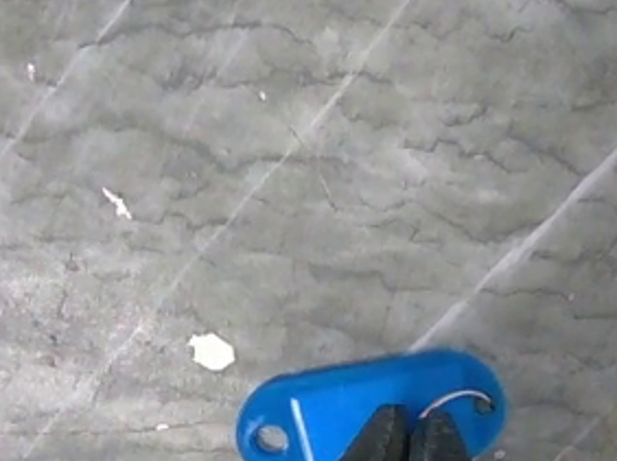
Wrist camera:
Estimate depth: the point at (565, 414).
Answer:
About 15.0cm
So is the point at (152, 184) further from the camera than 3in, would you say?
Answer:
Yes
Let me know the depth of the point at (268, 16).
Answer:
About 14.4cm
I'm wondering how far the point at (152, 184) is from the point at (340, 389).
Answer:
About 4.7cm
